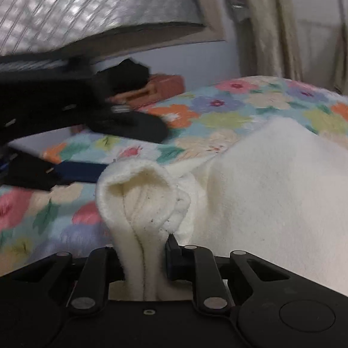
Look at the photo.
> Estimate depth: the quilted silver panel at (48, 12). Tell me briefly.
That's 60.6 centimeters.
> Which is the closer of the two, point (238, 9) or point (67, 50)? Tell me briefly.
The closer one is point (67, 50).
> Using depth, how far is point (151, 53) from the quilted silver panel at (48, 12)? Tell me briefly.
Best guess: 53.5 centimeters.
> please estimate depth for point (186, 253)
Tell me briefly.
Point (186, 253) sits about 9.5 centimeters away.
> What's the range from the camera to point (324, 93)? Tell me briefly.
65.5 centimeters or so.
